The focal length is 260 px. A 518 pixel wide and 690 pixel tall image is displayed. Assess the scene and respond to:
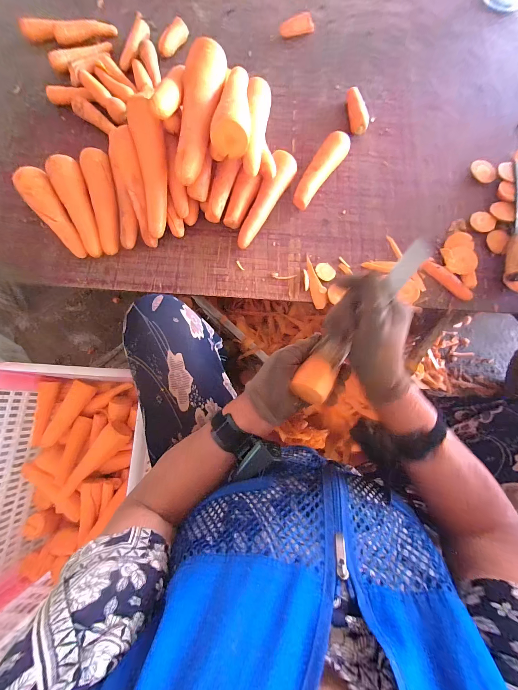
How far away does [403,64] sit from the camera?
2.041 ft

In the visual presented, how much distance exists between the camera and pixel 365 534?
9.85 inches

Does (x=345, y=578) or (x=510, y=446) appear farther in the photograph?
(x=510, y=446)

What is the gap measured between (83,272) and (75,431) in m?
0.400

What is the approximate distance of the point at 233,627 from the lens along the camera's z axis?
17.2 cm

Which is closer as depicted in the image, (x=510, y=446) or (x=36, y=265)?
(x=510, y=446)

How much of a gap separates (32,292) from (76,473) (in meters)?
0.565

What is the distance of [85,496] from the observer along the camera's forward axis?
587mm

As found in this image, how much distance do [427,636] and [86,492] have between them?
2.181 ft

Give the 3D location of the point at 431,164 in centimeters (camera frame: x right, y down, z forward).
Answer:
(36.4, -38.2, 54.9)

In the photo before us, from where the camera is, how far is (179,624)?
0.567 ft

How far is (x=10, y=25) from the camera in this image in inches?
24.24

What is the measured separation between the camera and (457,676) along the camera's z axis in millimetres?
159

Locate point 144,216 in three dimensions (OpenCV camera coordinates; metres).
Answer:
(-0.208, -0.233, 0.471)

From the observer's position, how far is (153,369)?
0.359 m

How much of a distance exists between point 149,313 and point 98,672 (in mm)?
325

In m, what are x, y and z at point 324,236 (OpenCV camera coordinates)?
(0.128, -0.213, 0.510)

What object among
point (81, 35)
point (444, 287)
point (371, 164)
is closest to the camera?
point (444, 287)

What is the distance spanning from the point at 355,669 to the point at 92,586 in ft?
0.663

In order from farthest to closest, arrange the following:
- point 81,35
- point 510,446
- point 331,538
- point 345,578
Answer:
point 81,35 → point 510,446 → point 331,538 → point 345,578

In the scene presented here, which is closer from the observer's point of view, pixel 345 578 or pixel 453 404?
pixel 345 578

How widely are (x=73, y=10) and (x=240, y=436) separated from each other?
1.086 metres

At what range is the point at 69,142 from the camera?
1.837 feet
